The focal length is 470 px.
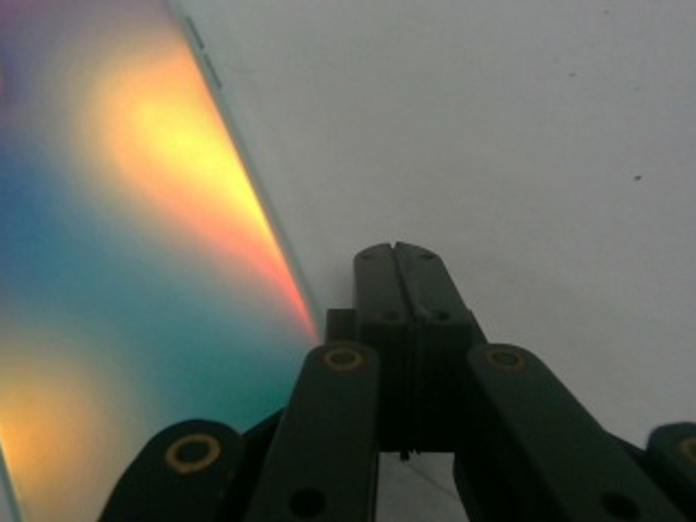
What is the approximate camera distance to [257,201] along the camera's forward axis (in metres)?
0.118

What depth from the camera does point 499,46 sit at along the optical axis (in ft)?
0.412

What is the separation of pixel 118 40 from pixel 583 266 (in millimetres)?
134

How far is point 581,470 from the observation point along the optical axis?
5.0 centimetres

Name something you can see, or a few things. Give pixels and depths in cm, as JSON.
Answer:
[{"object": "phone case", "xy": [105, 251], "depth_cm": 9.7}]

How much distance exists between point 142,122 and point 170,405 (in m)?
0.073

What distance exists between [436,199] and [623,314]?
51 mm

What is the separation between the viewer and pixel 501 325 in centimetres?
11.0

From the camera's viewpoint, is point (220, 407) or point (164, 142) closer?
point (220, 407)

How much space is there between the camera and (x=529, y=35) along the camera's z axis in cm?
12.6

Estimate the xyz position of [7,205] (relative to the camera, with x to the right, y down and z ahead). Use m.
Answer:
(-0.072, -0.012, 0.099)

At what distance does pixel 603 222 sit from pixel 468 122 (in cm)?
4.1

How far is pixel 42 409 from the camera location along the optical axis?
0.091 m

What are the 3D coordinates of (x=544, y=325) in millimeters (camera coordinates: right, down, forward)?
(46, 15, 110)

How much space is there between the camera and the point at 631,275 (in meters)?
0.111

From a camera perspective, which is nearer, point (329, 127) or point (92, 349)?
point (92, 349)

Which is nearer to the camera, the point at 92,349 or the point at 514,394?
the point at 514,394

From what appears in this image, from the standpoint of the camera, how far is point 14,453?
10.4 centimetres
